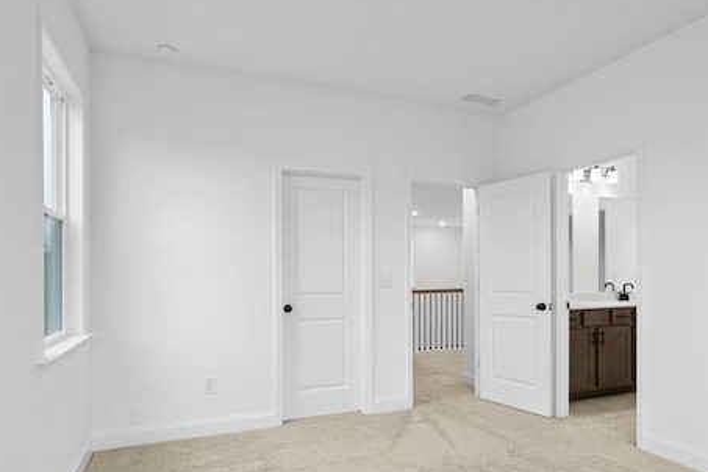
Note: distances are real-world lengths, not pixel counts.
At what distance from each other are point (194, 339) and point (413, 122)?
8.58 feet

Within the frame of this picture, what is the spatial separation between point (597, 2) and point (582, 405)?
3.27m

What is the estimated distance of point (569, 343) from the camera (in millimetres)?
4199

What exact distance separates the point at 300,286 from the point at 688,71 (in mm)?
3089

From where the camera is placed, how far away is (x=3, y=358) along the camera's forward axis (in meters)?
1.74

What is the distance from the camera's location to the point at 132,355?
3465 millimetres

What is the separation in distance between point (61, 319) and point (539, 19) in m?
3.42

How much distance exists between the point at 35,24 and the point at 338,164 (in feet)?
7.53

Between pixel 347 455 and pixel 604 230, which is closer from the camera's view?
pixel 347 455

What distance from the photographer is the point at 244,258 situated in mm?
3781

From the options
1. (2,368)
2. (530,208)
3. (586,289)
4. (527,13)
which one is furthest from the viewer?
(586,289)

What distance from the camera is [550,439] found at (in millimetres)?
3318

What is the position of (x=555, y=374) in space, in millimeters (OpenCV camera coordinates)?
(1701, 1166, 3929)

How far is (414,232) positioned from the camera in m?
12.2

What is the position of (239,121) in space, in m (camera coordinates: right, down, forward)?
(-0.86, -0.87, 3.86)

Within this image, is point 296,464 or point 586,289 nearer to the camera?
point 296,464

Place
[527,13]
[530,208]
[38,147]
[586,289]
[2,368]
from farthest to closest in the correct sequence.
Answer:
[586,289] > [530,208] > [527,13] > [38,147] > [2,368]

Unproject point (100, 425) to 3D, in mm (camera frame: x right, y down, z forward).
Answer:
(-1735, 1314, 3355)

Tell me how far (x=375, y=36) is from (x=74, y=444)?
309 centimetres

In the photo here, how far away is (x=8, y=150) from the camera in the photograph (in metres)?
1.88

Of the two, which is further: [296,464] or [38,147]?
[296,464]

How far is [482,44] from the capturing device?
336 centimetres

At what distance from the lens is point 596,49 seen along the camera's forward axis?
3.39 m
